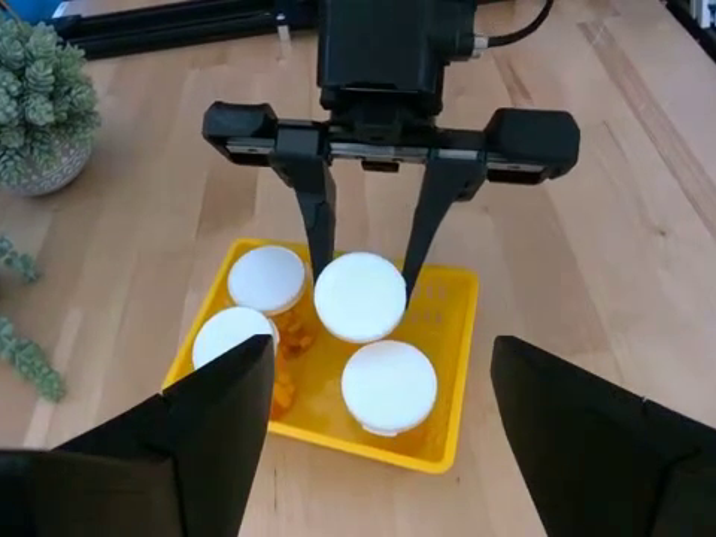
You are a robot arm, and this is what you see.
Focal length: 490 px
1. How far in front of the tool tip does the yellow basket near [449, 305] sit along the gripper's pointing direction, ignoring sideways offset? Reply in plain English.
Estimated 168 millimeters.
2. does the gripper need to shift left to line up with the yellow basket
Nope.
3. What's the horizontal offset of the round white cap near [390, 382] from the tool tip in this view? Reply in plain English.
Just about 19 millimeters to the right.
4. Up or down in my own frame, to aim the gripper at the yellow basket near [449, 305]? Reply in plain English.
It's down.
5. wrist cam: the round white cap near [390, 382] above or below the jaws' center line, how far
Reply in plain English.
Around 70 millimeters down, I think.
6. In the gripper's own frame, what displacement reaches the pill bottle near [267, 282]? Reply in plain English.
The gripper should go 44 millimeters to the left, 42 millimeters down and 155 millimeters forward.
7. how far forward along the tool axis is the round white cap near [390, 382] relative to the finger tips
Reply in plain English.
Looks like 99 millimeters.
